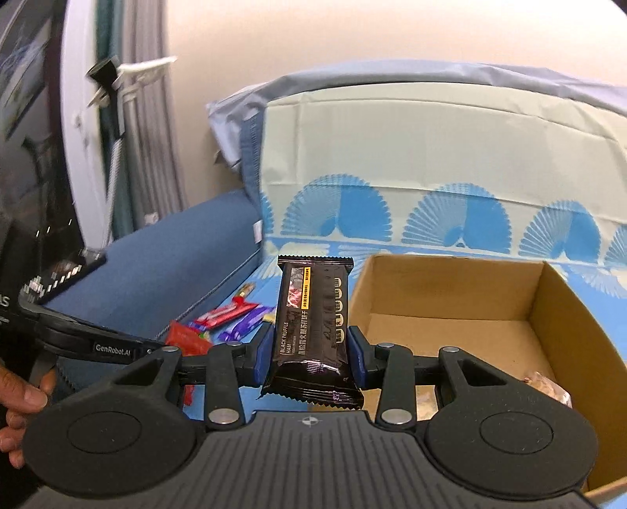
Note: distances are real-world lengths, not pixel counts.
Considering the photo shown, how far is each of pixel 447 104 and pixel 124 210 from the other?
0.984 metres

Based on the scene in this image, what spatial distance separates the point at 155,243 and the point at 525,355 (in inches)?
23.63

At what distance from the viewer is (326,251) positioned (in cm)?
71.1

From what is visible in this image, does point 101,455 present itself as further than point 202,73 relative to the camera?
No

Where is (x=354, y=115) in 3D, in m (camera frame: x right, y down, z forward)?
(0.106, -0.351, 0.634)

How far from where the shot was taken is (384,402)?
6.3 centimetres

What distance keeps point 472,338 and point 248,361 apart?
37.2 cm

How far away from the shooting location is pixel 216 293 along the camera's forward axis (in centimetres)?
56.6

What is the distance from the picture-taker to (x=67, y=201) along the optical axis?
2.780ft

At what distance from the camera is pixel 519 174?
1.747 feet

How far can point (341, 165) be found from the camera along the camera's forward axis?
669 mm

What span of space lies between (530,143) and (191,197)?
1154 mm

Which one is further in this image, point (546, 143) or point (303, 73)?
point (303, 73)

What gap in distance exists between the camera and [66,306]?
281 mm

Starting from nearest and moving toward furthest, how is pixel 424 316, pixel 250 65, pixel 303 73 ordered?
pixel 424 316
pixel 303 73
pixel 250 65

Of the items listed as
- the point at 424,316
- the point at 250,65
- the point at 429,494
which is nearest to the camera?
the point at 429,494

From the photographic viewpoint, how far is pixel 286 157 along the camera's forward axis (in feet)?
2.314

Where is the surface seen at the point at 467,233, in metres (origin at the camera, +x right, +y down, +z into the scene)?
(0.365, -0.065, 0.610)

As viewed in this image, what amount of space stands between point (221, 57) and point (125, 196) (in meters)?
0.581

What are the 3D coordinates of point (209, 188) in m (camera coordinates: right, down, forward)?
(-0.381, -0.278, 1.033)

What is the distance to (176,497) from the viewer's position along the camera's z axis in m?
0.032

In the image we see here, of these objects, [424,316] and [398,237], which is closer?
[424,316]

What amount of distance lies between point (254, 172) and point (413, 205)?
40.9cm
